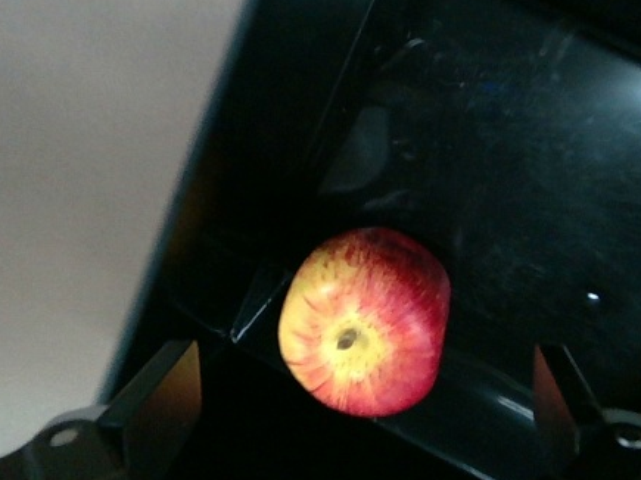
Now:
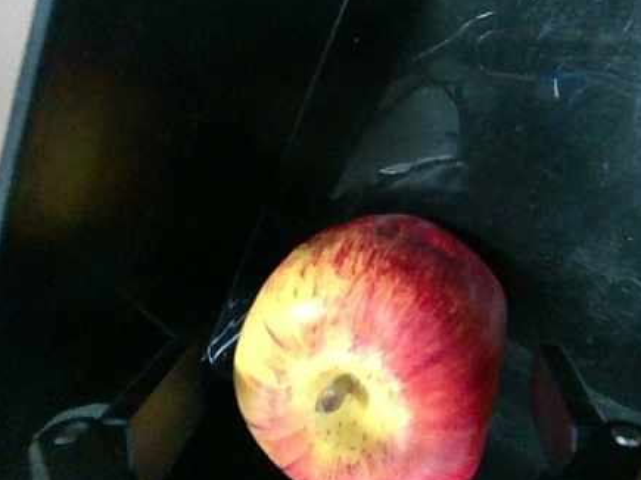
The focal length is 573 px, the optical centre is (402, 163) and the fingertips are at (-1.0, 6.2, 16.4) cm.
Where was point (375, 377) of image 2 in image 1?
[373, 325]
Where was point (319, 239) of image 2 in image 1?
[330, 244]
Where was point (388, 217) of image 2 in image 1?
[370, 228]
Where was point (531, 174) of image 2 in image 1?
[462, 198]
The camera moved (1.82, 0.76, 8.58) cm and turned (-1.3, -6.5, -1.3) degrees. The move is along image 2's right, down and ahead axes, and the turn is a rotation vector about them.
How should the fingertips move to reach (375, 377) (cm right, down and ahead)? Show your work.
In image 1: (373, 325)
Lens distortion: small
With the camera's turn undone = (373, 325) rotated by (1.3, 6.5, 1.3) degrees = (435, 311)
Shift in y = 311 - 377 = -66 px
Pixels from centre = 311 - 163 = 148 px
Depth = (focal length * move down - pixels from centre * move ahead) / shift = (573 * 0.76 - 148 * 8.58) / (-66) = (435.48 - 1269.84) / (-66) = -834.36 / (-66) = 12.6 cm
Right of the camera = (x - centre x) * depth / focal length = (375 - 402) * 12.6 / 573 = -0.6 cm
Down from the camera = (y - centre y) * depth / focal length = (377 - 163) * 12.6 / 573 = 4.7 cm
Offset = (right, down, depth) - fingertips = (-0.6, 4.7, 12.6) - (-1.0, 6.2, 16.4) = (0.4, -1.5, -3.8) cm
Between the fingers? maybe
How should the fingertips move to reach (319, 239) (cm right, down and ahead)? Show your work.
In image 1: (330, 244)
Lens distortion: small
With the camera's turn undone = (330, 244) rotated by (1.3, 6.5, 1.3) degrees = (394, 229)
Shift in x = 394 - 319 = 75 px
Pixels from centre = 394 - 402 = -8 px
Depth = (focal length * move right - pixels from centre * move ahead) / shift = (573 * 1.82 - (-8) * 8.58) / 75 = (1042.86 - (-68.64)) / 75 = 1111.5 / 75 = 14.8 cm
Right of the camera = (x - centre x) * depth / focal length = (319 - 402) * 14.8 / 573 = -2.1 cm
Down from the camera = (y - centre y) * depth / focal length = (239 - 163) * 14.8 / 573 = 2.0 cm
Offset = (right, down, depth) - fingertips = (-2.1, 2.0, 14.8) - (-1.0, 6.2, 16.4) = (-1.1, -4.2, -1.6) cm
Between the fingers? no
